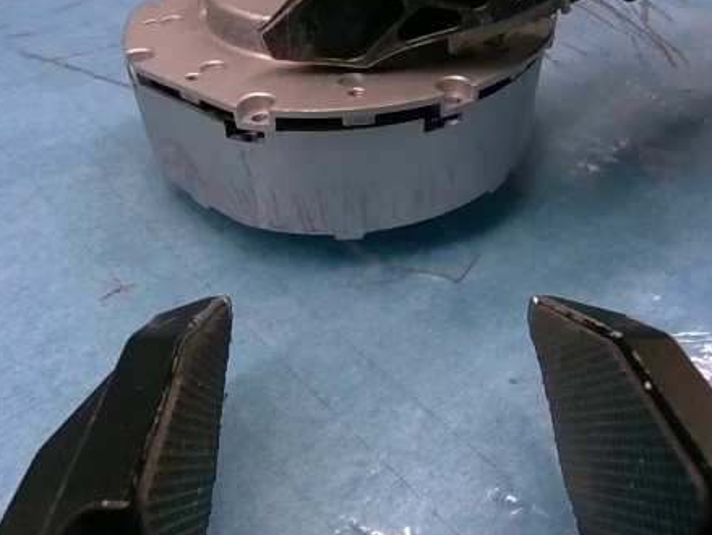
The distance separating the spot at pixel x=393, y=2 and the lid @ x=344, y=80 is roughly 1.7cm.
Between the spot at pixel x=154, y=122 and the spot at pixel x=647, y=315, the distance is 10.8cm.
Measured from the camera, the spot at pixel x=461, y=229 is 14.8cm away.
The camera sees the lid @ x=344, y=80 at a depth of 11.8cm.
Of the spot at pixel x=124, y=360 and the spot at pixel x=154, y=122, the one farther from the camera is the spot at pixel x=154, y=122.
